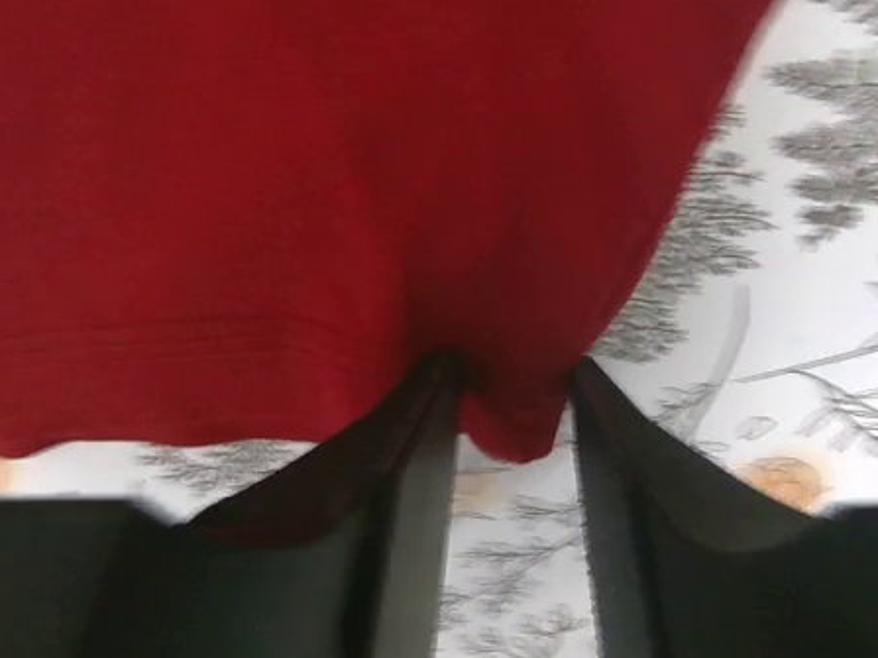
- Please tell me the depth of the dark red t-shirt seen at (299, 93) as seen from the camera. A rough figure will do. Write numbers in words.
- one hundred eighteen millimetres
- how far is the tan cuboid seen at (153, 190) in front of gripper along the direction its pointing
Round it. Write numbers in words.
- not in view
